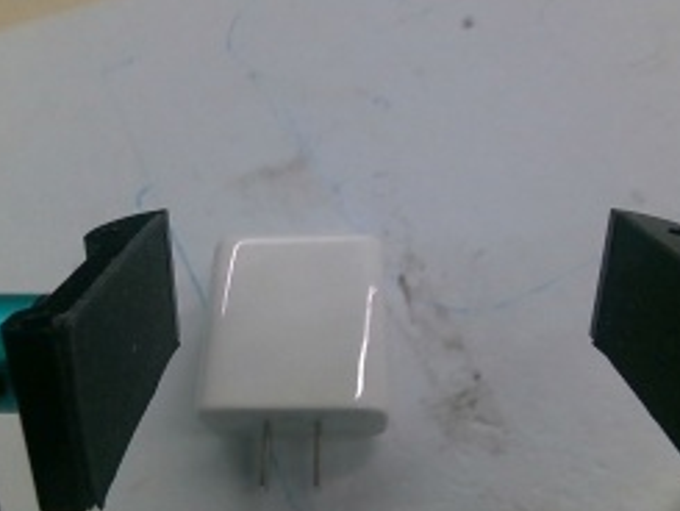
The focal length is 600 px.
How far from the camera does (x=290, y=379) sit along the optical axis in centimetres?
14.9

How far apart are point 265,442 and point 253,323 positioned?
0.111 feet

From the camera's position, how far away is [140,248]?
0.092 metres

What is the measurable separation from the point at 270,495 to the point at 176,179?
112mm

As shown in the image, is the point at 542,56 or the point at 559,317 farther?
the point at 542,56

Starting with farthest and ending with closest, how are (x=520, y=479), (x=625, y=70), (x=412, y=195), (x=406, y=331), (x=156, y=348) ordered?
(x=625, y=70) > (x=412, y=195) > (x=406, y=331) > (x=520, y=479) > (x=156, y=348)

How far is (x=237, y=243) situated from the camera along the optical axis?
0.171m

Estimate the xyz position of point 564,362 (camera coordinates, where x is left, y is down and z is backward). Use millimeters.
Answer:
(-64, 31, -174)

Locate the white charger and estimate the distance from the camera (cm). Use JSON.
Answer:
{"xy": [295, 331], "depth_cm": 15.6}

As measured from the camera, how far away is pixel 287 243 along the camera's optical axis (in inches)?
6.72

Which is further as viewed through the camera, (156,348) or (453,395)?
(453,395)

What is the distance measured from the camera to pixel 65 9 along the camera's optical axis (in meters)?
0.275

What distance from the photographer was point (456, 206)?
0.665ft

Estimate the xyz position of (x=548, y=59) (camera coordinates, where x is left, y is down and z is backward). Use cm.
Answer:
(-8.2, -7.8, -23.7)

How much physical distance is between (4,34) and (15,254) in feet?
0.381

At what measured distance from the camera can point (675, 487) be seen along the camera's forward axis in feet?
0.513

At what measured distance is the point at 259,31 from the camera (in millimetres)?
250

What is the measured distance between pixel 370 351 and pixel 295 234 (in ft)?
0.194
